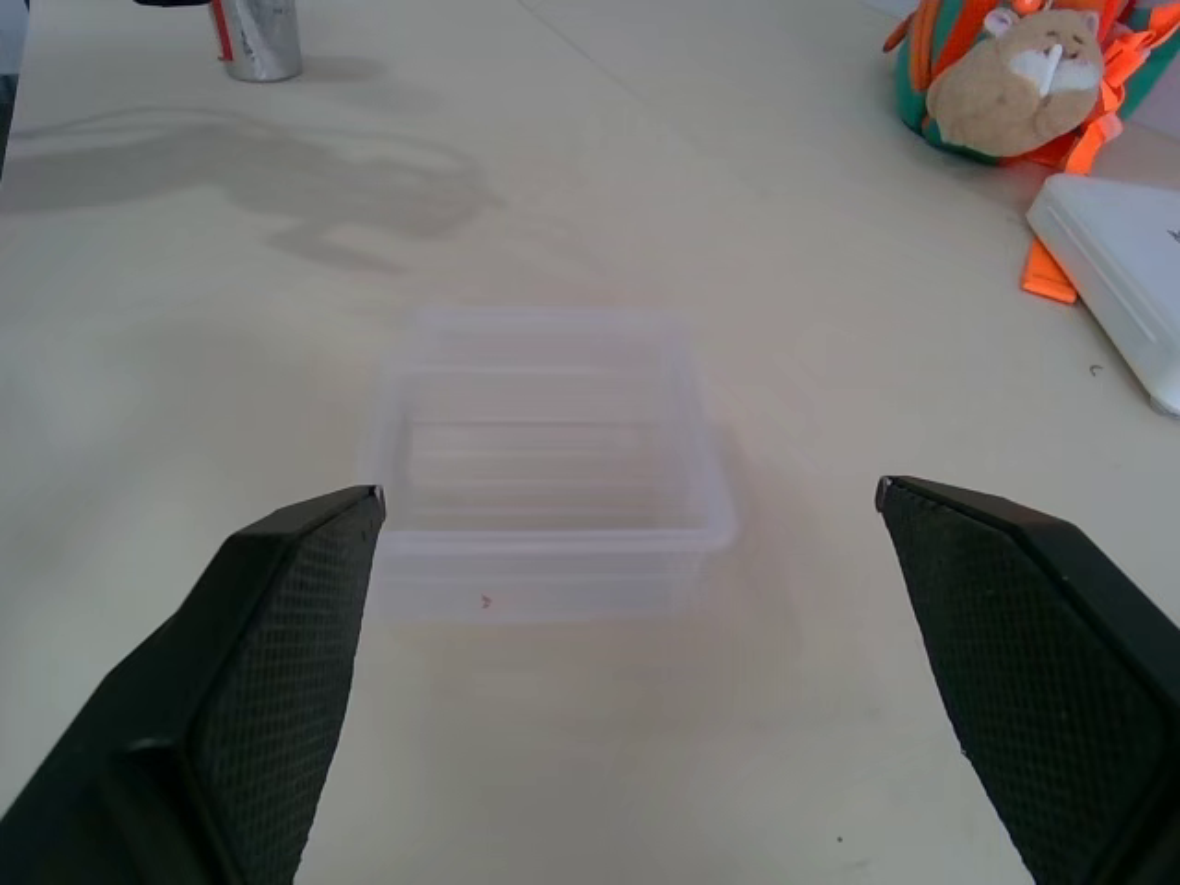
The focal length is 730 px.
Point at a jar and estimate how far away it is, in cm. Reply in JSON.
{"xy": [260, 35], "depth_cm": 46.2}
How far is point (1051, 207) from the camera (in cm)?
42.7
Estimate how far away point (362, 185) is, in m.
0.40
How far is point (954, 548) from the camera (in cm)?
8.4
